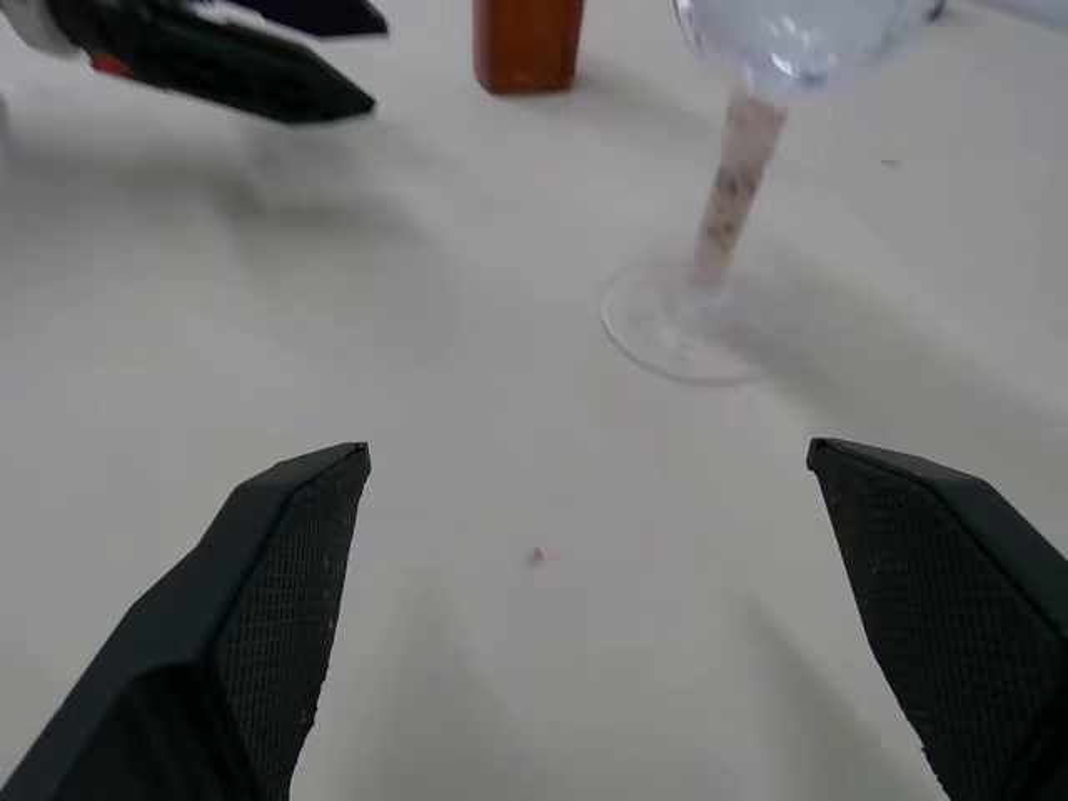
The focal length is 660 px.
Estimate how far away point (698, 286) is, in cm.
25.4
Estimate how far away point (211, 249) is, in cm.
25.0
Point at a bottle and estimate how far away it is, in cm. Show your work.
Pixel: (524, 37)
Edges: (474, 47), (578, 47)
Size in the image = 578 - 474 = 104 px
True size: about 5.7 cm
Distance = focal length * true size / size in the image = 660 * 5.7 / 104 = 36.2 cm
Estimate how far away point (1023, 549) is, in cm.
6.6
